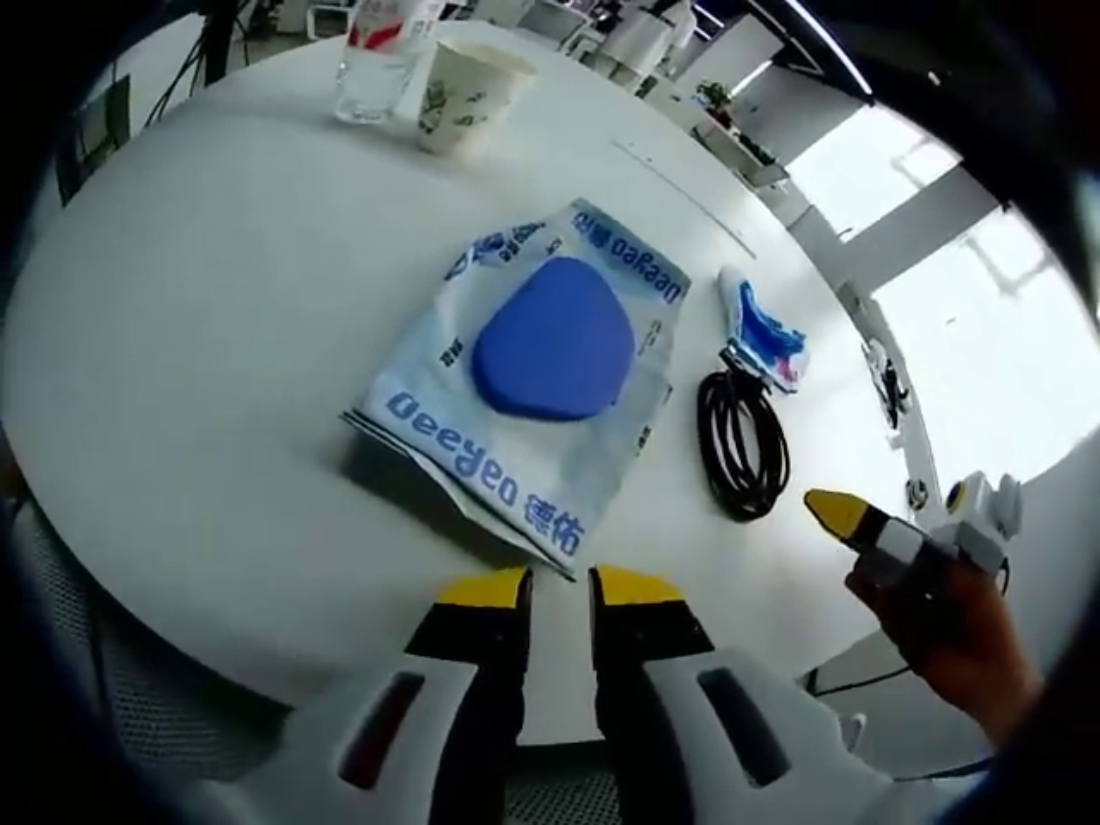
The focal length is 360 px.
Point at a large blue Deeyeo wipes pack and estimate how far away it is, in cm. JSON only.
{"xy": [537, 480], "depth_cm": 14.3}
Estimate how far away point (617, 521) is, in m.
0.17
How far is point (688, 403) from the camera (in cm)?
22.8
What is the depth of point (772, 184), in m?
2.38
